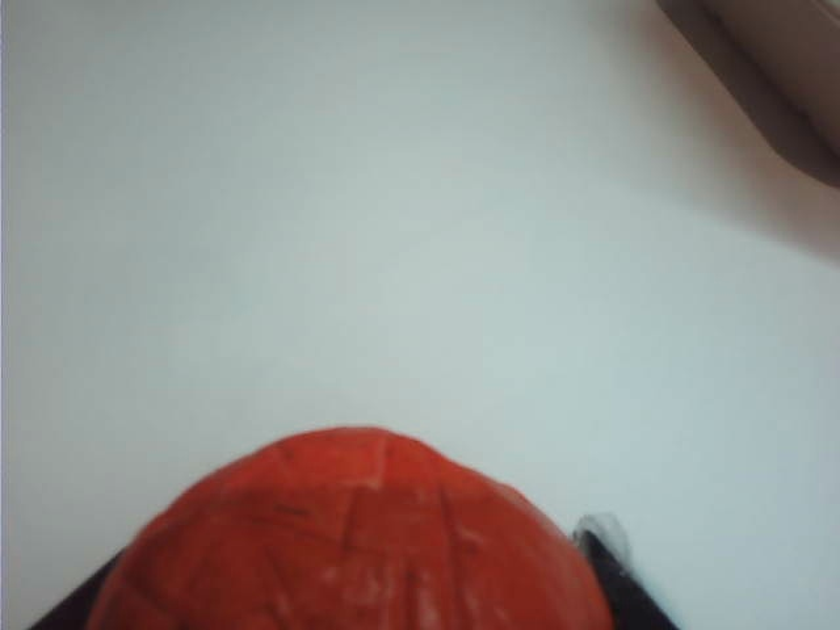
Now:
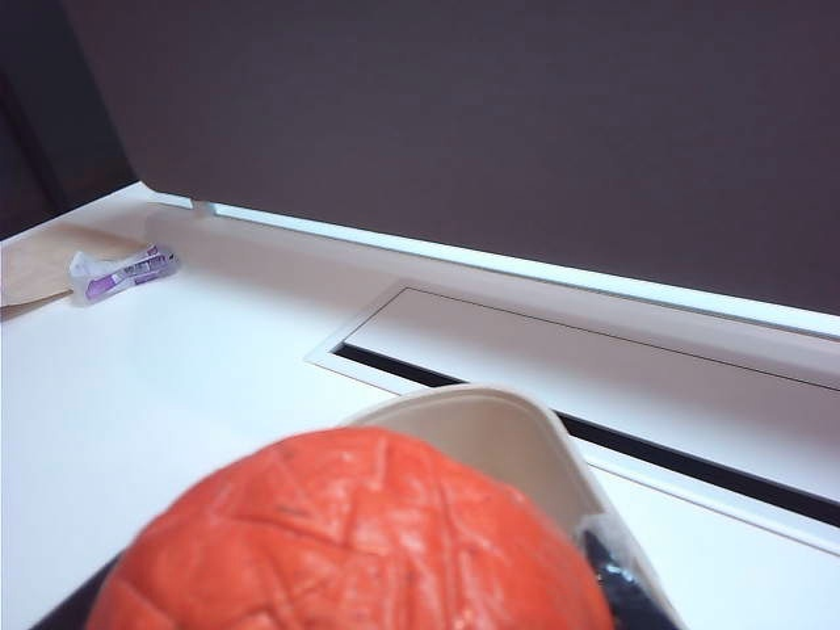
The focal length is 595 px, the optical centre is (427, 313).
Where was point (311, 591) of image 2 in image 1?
moved
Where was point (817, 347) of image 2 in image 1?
out of view
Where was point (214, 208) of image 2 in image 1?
out of view
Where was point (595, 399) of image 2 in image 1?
out of view
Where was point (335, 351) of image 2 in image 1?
out of view
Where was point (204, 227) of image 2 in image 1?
out of view
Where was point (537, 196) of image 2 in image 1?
out of view
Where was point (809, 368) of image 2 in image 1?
out of view
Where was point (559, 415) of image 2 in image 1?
out of view
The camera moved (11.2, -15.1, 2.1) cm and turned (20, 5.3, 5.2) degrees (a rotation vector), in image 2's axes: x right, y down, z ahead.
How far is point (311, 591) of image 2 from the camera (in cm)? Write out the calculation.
Match in image 1: it moved, so can't triangulate
Depth ≈ 6.7 cm
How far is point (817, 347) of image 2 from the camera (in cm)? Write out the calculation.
Match in image 1: out of view, so can't triangulate
Depth ≈ 35.0 cm
